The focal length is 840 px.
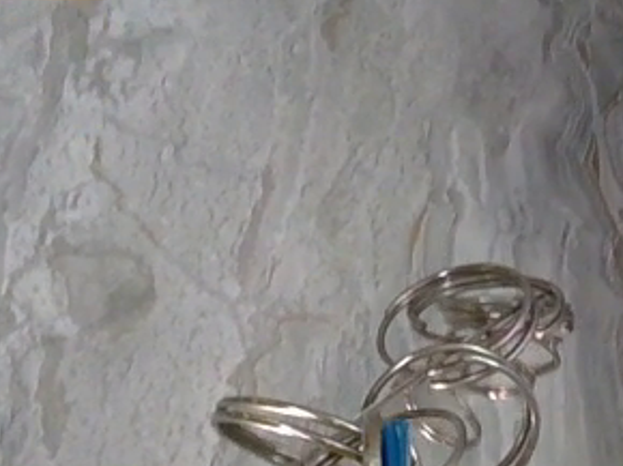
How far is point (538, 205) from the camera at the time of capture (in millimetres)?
312

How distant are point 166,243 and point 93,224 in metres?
0.025

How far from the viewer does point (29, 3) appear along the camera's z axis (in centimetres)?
32.2

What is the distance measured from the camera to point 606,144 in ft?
1.070

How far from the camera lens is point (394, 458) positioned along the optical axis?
0.247 feet

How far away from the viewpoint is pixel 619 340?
0.964ft

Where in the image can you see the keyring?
(432, 383)

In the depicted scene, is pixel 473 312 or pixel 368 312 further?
pixel 368 312

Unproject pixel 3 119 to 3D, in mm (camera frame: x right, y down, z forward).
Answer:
(-107, -40, 301)

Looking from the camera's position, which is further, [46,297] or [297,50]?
[297,50]

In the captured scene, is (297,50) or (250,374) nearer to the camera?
(250,374)

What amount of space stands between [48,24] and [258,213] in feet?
0.356

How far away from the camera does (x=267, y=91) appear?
1.044ft

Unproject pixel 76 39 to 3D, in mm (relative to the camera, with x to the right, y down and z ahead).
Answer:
(-87, -72, 318)

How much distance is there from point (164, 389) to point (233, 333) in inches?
1.10

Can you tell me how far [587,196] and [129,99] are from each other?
6.92 inches

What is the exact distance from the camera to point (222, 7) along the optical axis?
1.087 feet

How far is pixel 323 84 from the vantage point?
1.058ft
